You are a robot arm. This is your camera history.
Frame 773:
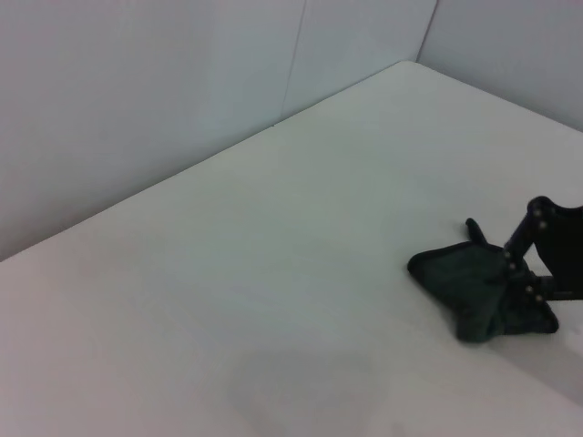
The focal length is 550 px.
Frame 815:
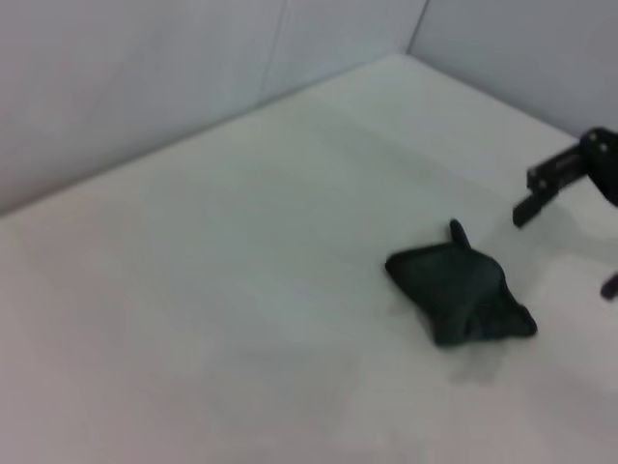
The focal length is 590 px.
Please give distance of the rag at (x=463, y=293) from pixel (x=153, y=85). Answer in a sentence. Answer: The real-world distance between the rag at (x=463, y=293) and pixel (x=153, y=85) is approximately 316 millimetres.
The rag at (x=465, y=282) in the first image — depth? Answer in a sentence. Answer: The distance from the camera to the rag at (x=465, y=282) in the first image is 476 millimetres.
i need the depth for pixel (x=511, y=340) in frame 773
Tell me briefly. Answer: Pixel (x=511, y=340) in frame 773 sits 456 millimetres from the camera.
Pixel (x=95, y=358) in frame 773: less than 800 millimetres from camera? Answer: Yes.
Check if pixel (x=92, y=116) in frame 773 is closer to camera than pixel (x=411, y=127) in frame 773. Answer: Yes.
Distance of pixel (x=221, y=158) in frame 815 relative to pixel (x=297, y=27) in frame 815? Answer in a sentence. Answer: The actual distance between pixel (x=297, y=27) in frame 815 and pixel (x=221, y=158) in frame 815 is close to 177 millimetres.
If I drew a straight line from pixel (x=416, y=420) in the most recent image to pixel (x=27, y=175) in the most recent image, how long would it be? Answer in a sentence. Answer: The distance from pixel (x=416, y=420) in the most recent image to pixel (x=27, y=175) in the most recent image is 340 millimetres.
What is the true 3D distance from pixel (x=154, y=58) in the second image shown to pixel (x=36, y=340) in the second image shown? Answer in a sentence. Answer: Measured in 3D, the distance from pixel (x=154, y=58) in the second image shown to pixel (x=36, y=340) in the second image shown is 247 millimetres.
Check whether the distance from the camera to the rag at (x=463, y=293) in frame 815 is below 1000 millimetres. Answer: Yes.
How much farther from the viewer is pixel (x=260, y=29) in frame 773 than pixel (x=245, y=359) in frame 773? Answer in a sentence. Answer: Pixel (x=260, y=29) in frame 773 is farther from the camera than pixel (x=245, y=359) in frame 773 by 149 millimetres.
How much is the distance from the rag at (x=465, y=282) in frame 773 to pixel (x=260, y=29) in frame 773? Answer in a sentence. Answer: The 3D distance between the rag at (x=465, y=282) in frame 773 and pixel (x=260, y=29) in frame 773 comes to 303 millimetres.
